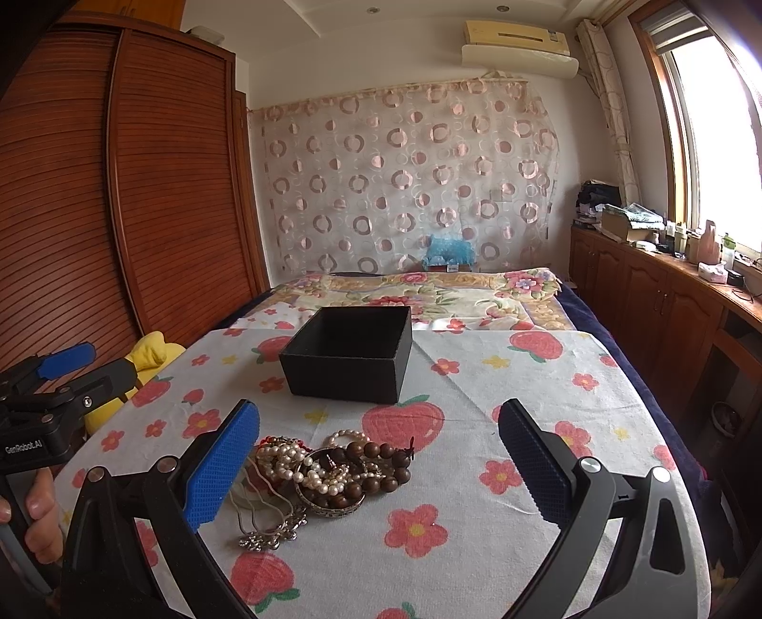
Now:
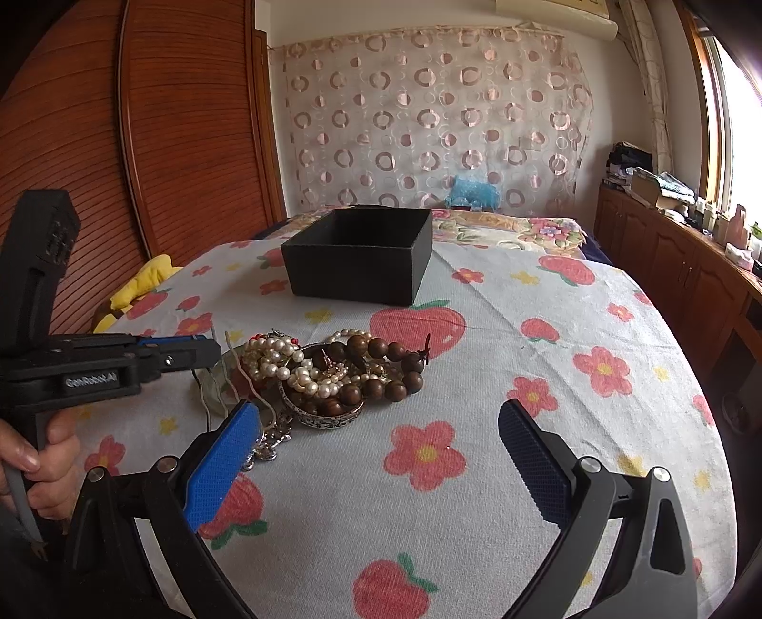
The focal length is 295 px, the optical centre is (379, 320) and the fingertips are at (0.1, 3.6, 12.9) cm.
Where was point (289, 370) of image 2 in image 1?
[303, 474]
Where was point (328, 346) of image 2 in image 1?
[331, 451]
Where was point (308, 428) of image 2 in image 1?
[322, 517]
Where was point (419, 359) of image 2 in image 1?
[406, 456]
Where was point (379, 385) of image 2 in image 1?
[376, 482]
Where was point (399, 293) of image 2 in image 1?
[385, 394]
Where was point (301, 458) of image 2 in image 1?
[319, 540]
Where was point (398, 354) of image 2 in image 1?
[389, 453]
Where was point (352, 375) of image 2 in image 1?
[353, 473]
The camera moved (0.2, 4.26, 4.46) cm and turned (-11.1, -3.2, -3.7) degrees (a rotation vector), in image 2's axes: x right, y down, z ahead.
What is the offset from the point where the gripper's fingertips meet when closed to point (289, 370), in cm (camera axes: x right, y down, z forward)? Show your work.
Same point in image 1: (303, 474)
Lens distortion: too large to triangulate
Depth by eye: about 18.2 cm
Right of the camera: about -5.8 cm
Down from the camera: about 3.2 cm
From the fingertips = (right, down, depth) - fingertips = (-5.8, 3.2, 18.2) - (0.1, 3.6, 12.9) = (-5.9, -0.4, 5.3) cm
If I closed now, would that point be between the fingertips? no
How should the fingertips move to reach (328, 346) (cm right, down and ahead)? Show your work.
Same point in image 1: (331, 451)
Lens distortion: too large to triangulate
Depth by eye: about 19.3 cm
Right of the camera = (x - centre x) * depth / focal length = (328 - 379) * 19.3 / 295 = -3.3 cm
Down from the camera = (y - centre y) * depth / focal length = (346 - 320) * 19.3 / 295 = 1.7 cm
From the fingertips = (right, down, depth) - fingertips = (-3.3, 1.7, 19.3) - (0.1, 3.6, 12.9) = (-3.4, -1.9, 6.4) cm
If I closed now, would that point be between the fingertips? no
